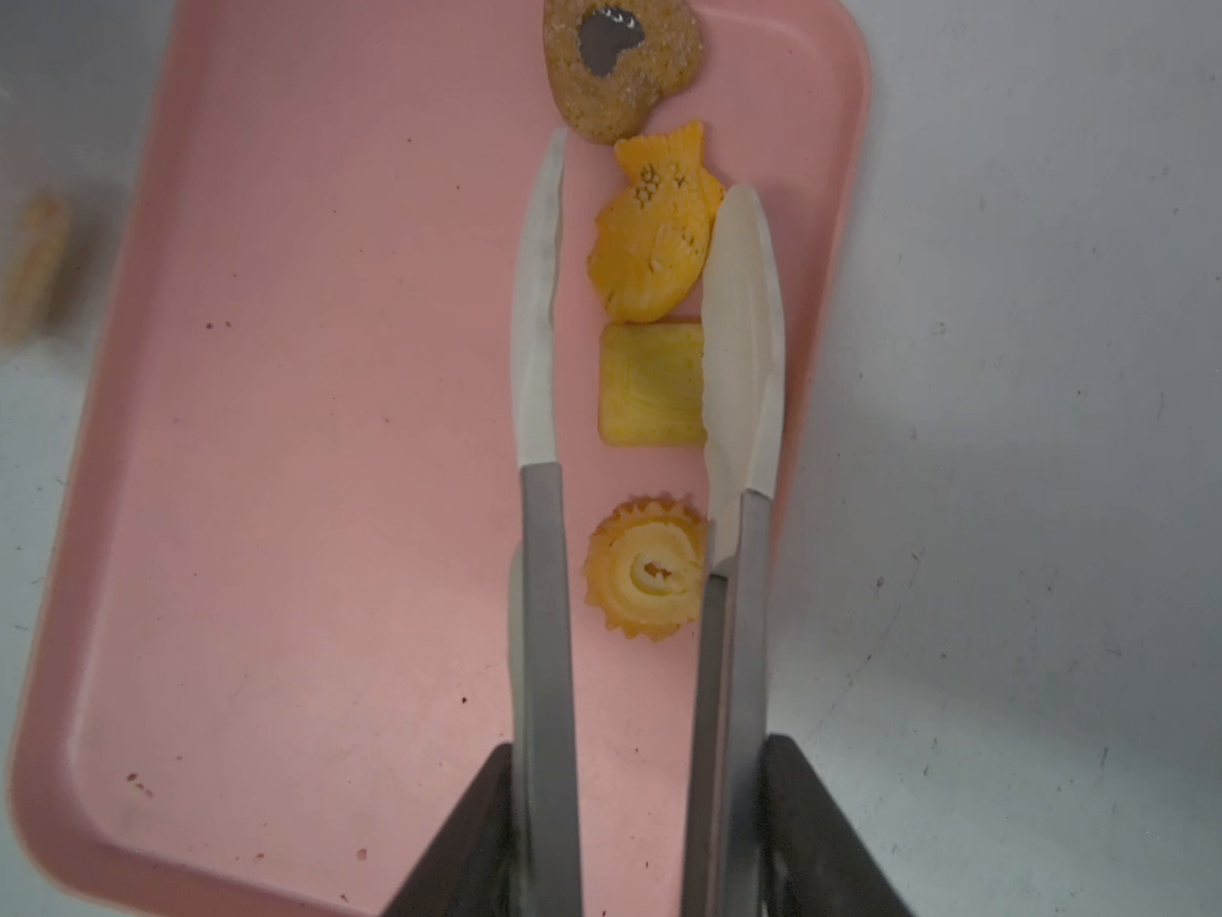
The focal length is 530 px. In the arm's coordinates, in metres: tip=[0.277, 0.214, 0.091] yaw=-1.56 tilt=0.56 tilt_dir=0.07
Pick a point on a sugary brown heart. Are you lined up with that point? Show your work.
Sugary brown heart: pixel (642, 86)
Going straight down, the gripper lands at: (626, 668)
Gap right in the image ≈ 0.004 m
Gap up in the image ≈ 0.170 m
Image right, in the arm's axes = (cos(yaw), sin(yaw)) = (cos(-1.56), sin(-1.56)) = (0.011, -1.000)
Image up, in the arm's axes = (-sin(yaw), cos(yaw)) = (1.000, 0.011)
Move = gap right × image right + gap up × image up = 0.004 × (0.011, -1.000) + 0.170 × (1.000, 0.011) = (0.170, -0.002) m
Target = tip + move = (0.277, 0.214) + (0.170, -0.002) = (0.447, 0.212) m
Distance to move = √(0.170² + (-0.002)²) = 0.170 m
Lined up (within 0.02 m)? 0.170 ≥ 0.02, so no
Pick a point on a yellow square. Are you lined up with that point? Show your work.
Yellow square: pixel (651, 385)
Going straight down, the gripper lands at: (626, 668)
Gap right in the image ≈ 0.007 m
Gap up in the image ≈ 0.080 m
Image right, in the arm's axes = (cos(yaw), sin(yaw)) = (cos(-1.56), sin(-1.56)) = (0.011, -1.000)
Image up, in the arm's axes = (-sin(yaw), cos(yaw)) = (1.000, 0.011)
Move = gap right × image right + gap up × image up = 0.007 × (0.011, -1.000) + 0.080 × (1.000, 0.011) = (0.080, -0.006) m
Target = tip + move = (0.277, 0.214) + (0.080, -0.006) = (0.357, 0.208) m
Distance to move = √(0.080² + (-0.006)²) = 0.080 m
Lined up (within 0.02 m)? 0.080 ≥ 0.02, so no
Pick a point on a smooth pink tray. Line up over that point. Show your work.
Smooth pink tray: pixel (303, 467)
Going straight down, the gripper lands at: (626, 668)
Gap right in the image ≈ -0.107 m
Gap up in the image ≈ 0.057 m
Image right, in the arm's axes = (cos(yaw), sin(yaw)) = (cos(-1.56), sin(-1.56)) = (0.011, -1.000)
Image up, in the arm's axes = (-sin(yaw), cos(yaw)) = (1.000, 0.011)
Move = gap right × image right + gap up × image up = -0.107 × (0.011, -1.000) + 0.057 × (1.000, 0.011) = (0.056, 0.108) m
Target = tip + move = (0.277, 0.214) + (0.056, 0.108) = (0.333, 0.322) m
Distance to move = √(0.056² + 0.108²) = 0.122 m
Already lined up (within 0.02 m)? 0.122 ≥ 0.02, so no
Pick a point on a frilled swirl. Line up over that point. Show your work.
Frilled swirl: pixel (642, 576)
Going straight down, the gripper lands at: (626, 668)
Gap right in the image ≈ 0.004 m
Gap up in the image ≈ 0.026 m
Image right, in the arm's axes = (cos(yaw), sin(yaw)) = (cos(-1.56), sin(-1.56)) = (0.011, -1.000)
Image up, in the arm's axes = (-sin(yaw), cos(yaw)) = (1.000, 0.011)
Move = gap right × image right + gap up × image up = 0.004 × (0.011, -1.000) + 0.026 × (1.000, 0.011) = (0.026, -0.004) m
Target = tip + move = (0.277, 0.214) + (0.026, -0.004) = (0.303, 0.210) m
Distance to move = √(0.026² + (-0.004)²) = 0.026 m
Already lined up (within 0.02 m)? 0.026 ≥ 0.02, so no
